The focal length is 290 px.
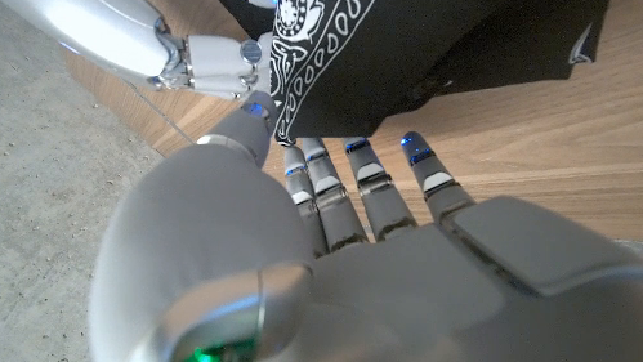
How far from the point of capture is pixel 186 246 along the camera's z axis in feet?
0.165

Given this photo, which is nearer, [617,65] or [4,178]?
[617,65]

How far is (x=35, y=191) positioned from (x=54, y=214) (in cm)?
5.2

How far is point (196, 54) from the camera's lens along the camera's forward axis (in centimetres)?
18.5

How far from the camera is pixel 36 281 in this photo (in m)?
0.496

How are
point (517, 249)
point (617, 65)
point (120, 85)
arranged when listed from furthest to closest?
point (120, 85)
point (617, 65)
point (517, 249)

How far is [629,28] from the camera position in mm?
135

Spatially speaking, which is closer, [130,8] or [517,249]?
[517,249]

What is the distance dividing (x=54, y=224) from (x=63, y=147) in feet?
0.465

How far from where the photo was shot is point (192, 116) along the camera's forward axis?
0.412 meters

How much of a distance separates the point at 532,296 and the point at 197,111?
0.410 meters

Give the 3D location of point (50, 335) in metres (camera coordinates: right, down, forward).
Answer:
(-0.510, 0.267, 0.503)

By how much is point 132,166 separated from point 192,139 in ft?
0.771

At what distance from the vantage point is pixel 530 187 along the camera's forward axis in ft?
0.742

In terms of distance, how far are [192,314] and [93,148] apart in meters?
0.699

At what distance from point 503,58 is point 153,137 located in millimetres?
614

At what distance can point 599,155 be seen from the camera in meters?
0.185

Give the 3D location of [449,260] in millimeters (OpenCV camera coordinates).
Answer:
(28, 16, 68)

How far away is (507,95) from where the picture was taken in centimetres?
18.2

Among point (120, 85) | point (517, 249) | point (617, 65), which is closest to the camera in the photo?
point (517, 249)

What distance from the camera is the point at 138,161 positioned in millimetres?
616

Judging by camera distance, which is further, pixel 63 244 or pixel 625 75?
pixel 63 244

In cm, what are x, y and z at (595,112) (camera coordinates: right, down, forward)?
(14.6, -3.4, 16.8)
